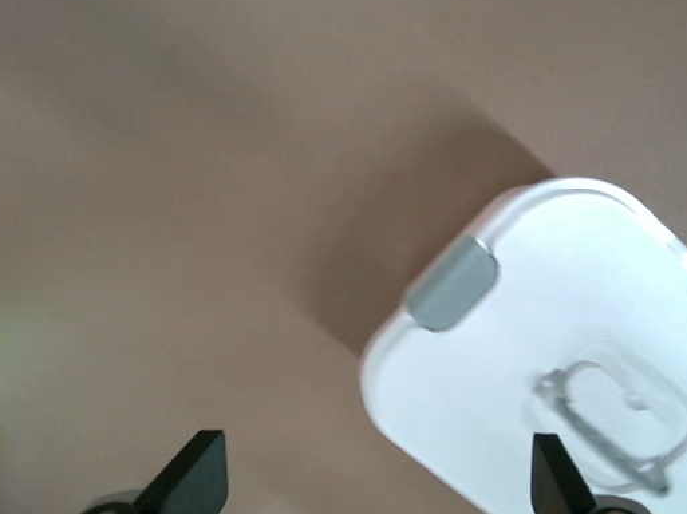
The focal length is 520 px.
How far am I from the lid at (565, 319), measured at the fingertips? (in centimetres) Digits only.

21.4

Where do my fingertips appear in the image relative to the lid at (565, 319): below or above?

below

